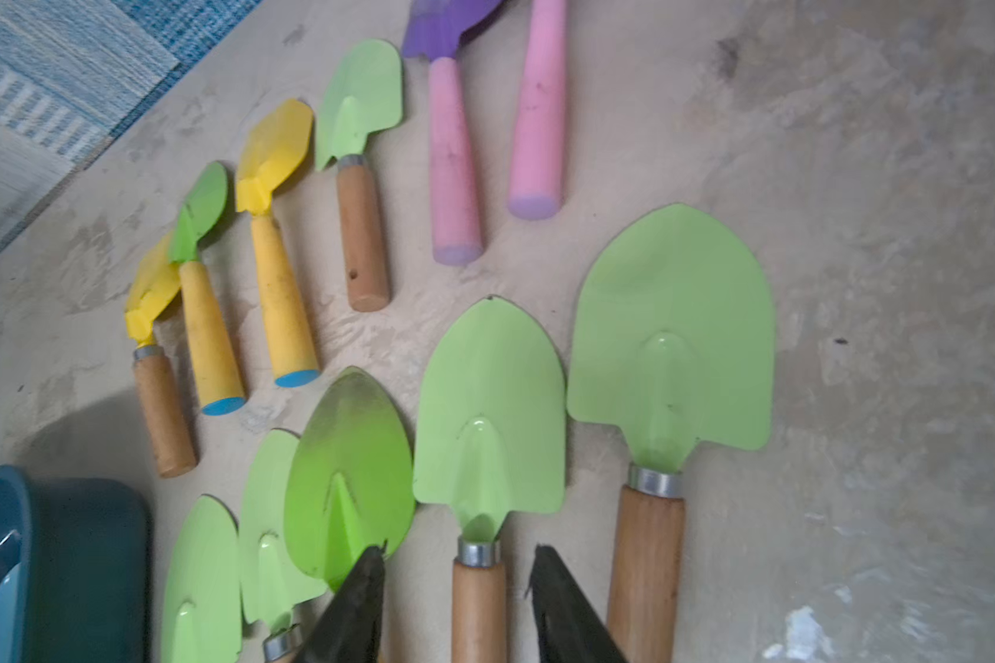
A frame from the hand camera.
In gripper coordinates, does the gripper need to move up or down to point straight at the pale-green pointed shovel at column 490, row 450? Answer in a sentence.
In gripper coordinates, the vertical direction toward the pale-green pointed shovel at column 490, row 450 is down.
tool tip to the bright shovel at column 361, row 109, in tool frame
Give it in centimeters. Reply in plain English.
Looks like 6.3 cm to the left, 10.3 cm up and 22.2 cm forward.
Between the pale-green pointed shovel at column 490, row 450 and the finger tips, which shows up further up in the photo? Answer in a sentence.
The pale-green pointed shovel at column 490, row 450 is further up in the photo.
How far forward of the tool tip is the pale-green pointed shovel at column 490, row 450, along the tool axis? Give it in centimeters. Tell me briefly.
About 7.8 cm.
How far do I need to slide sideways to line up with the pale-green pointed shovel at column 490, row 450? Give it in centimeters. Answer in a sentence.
It comes to 1.3 cm to the right.
